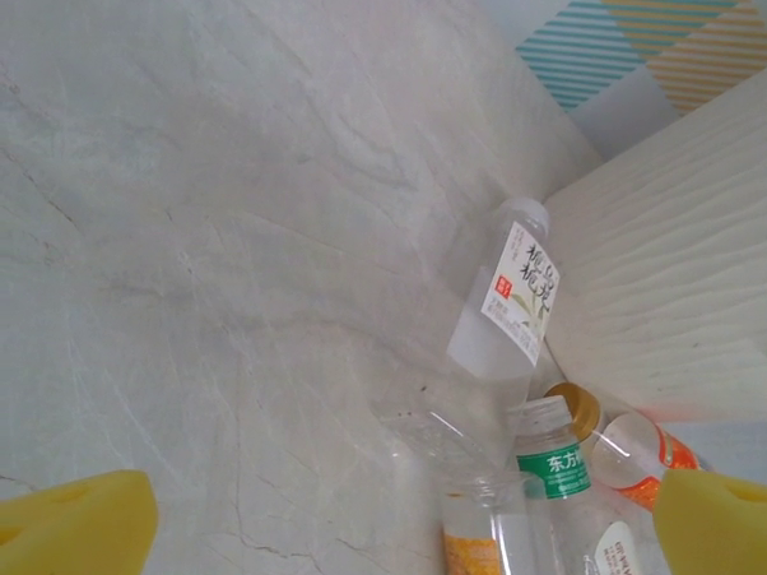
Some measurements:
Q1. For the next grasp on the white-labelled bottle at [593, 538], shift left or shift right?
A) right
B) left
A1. A)

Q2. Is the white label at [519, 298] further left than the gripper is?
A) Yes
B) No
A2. B)

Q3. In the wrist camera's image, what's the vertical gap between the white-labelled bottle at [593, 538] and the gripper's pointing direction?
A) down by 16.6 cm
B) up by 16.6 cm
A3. A)

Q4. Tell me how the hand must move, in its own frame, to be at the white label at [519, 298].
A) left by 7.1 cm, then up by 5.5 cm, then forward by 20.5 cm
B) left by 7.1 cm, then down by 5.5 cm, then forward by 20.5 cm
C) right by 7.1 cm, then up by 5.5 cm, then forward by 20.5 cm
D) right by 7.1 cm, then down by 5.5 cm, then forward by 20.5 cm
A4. D)

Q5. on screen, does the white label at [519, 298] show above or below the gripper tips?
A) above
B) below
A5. A)

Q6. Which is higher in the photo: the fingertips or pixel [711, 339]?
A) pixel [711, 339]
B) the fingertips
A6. A)

